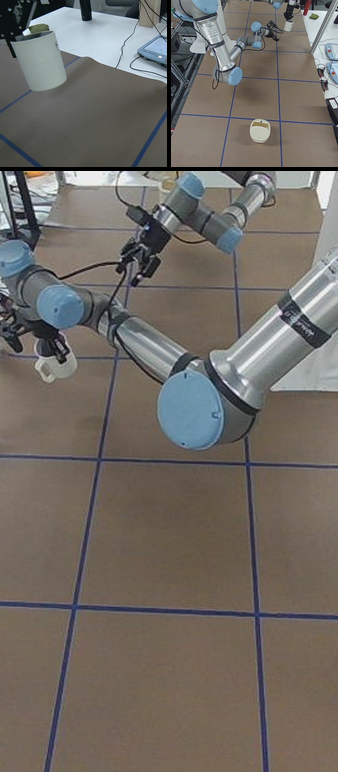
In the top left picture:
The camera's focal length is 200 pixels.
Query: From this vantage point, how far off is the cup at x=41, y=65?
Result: 40.9 cm
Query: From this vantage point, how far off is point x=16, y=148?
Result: 48.0 cm
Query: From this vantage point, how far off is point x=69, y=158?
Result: 43.5 cm
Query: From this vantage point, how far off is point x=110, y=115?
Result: 52.0 cm
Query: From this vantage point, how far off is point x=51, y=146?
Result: 47.0 cm
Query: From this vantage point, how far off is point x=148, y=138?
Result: 44.4 cm
